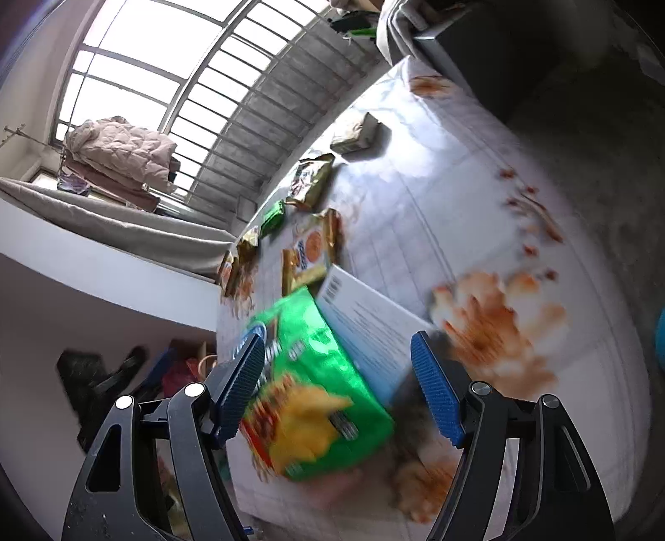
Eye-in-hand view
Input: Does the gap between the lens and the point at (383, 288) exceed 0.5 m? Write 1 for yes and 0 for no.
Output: 0
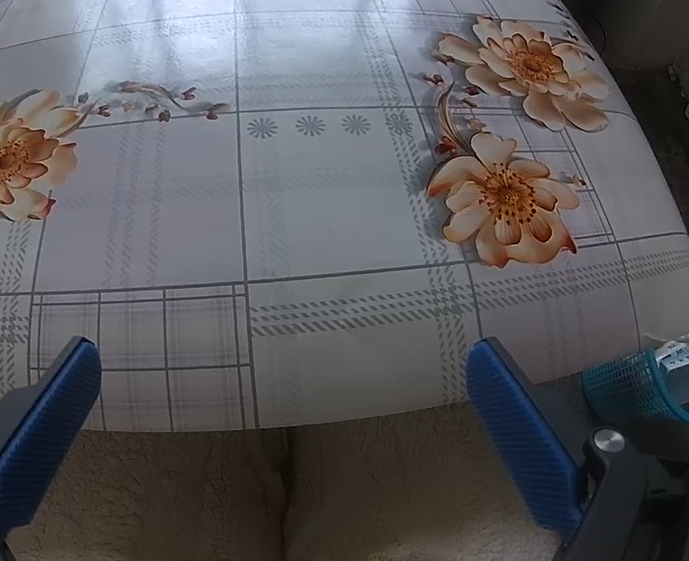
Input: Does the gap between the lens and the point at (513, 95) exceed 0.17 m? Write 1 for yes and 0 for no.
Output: 1
